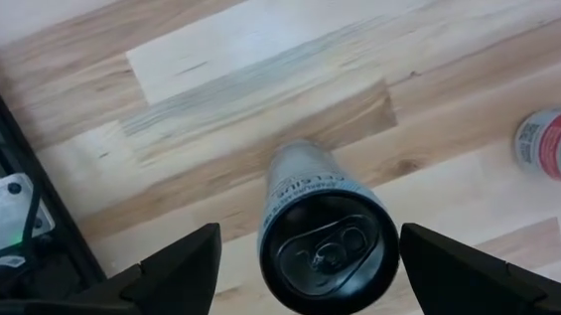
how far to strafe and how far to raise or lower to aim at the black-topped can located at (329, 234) Correction is 0.6 cm to the right and 0.0 cm up.
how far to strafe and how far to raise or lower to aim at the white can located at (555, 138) Correction is 18.7 cm to the right and 0.7 cm up.
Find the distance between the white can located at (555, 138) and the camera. Depth: 22.9 cm.
